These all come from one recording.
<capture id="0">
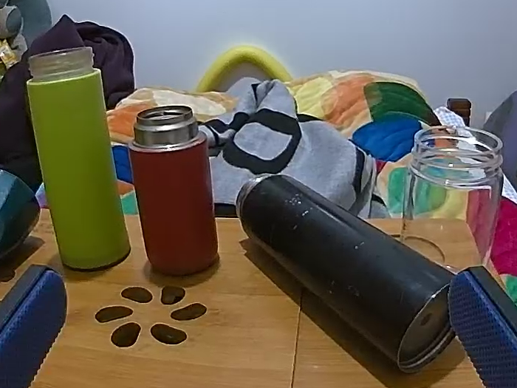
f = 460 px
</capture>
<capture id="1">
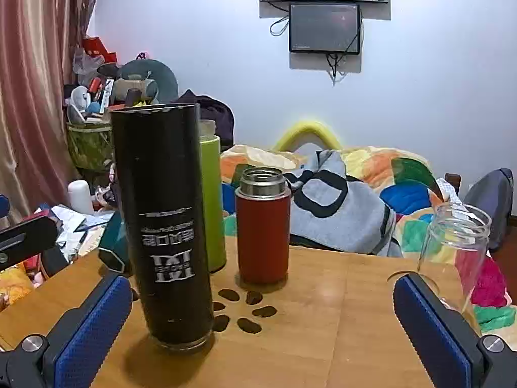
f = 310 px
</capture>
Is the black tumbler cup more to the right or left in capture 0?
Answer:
right
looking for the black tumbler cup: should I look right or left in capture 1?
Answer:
left
